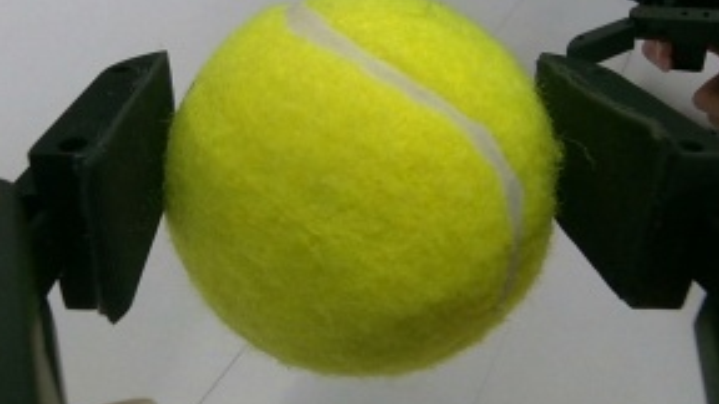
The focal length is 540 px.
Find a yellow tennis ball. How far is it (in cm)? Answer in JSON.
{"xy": [358, 178], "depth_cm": 7.8}
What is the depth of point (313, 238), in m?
0.080
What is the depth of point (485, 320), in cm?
8.8
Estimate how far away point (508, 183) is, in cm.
8.2
